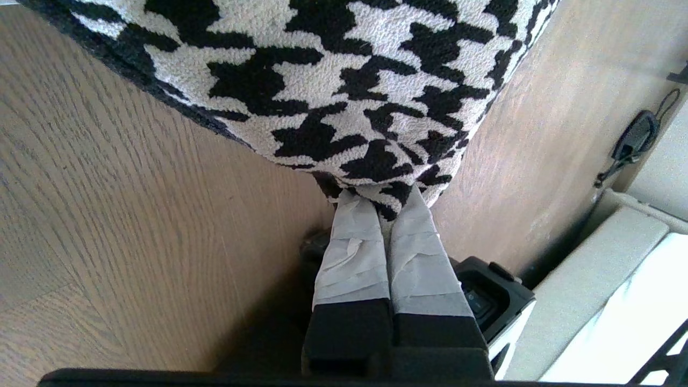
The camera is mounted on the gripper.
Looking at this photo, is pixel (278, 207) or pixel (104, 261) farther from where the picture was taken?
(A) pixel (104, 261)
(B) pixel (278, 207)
(B)

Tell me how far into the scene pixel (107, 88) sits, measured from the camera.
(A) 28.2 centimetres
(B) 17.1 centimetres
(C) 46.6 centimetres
(A)

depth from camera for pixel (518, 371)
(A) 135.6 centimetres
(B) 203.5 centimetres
(A)

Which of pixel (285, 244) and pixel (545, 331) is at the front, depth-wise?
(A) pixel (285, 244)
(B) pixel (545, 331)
(A)

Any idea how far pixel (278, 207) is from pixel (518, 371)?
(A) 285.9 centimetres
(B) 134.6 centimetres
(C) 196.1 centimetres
(B)

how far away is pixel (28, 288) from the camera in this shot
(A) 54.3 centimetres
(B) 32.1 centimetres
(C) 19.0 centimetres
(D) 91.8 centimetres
(B)

